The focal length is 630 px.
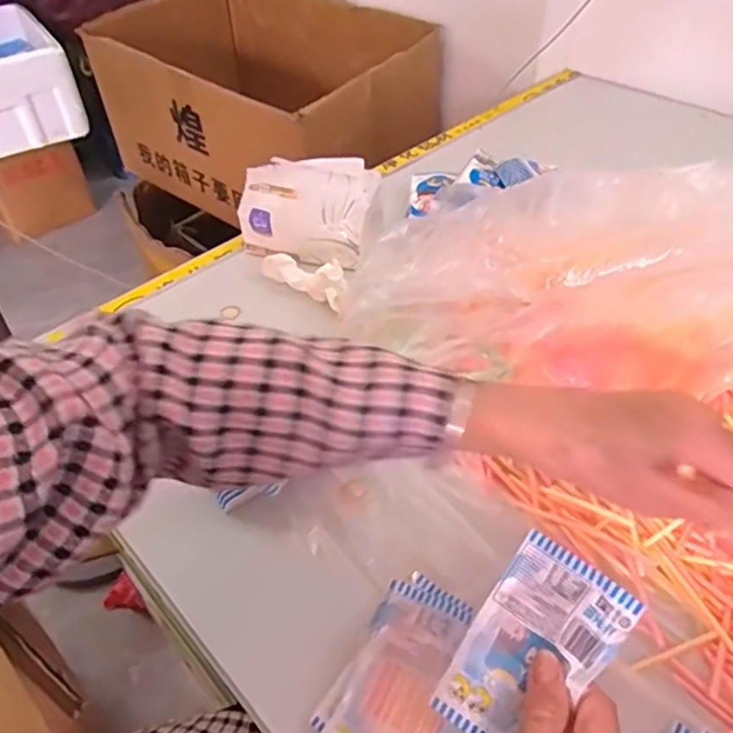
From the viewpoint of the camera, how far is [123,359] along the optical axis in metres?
0.30

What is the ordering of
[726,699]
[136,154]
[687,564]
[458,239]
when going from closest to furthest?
[726,699] < [687,564] < [458,239] < [136,154]

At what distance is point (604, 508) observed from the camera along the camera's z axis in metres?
0.43

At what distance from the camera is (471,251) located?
451 mm

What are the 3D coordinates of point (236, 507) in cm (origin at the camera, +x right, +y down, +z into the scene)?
(-9.1, 9.8, 44.2)

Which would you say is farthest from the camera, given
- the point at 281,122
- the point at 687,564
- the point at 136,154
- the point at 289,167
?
the point at 136,154

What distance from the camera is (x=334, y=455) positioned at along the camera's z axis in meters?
0.32

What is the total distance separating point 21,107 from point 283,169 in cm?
116.4

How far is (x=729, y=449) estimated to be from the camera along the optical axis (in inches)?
11.90

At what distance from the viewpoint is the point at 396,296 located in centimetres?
47.4

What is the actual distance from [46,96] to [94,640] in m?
1.18

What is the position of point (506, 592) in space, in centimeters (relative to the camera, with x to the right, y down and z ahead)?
(7.3, 11.8, 33.8)

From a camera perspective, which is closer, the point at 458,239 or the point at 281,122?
the point at 458,239

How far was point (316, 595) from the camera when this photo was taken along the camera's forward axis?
18.25 inches

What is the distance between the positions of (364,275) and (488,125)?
465mm

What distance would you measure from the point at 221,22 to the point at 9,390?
113.0 cm

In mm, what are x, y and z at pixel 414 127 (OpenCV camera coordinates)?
(76, -382, 1008)

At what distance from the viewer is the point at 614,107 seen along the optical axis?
934 mm

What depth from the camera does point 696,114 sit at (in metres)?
0.86

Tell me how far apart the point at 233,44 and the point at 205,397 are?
3.645 ft

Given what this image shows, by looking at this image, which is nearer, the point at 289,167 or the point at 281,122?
the point at 289,167

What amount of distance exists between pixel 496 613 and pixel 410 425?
115 millimetres
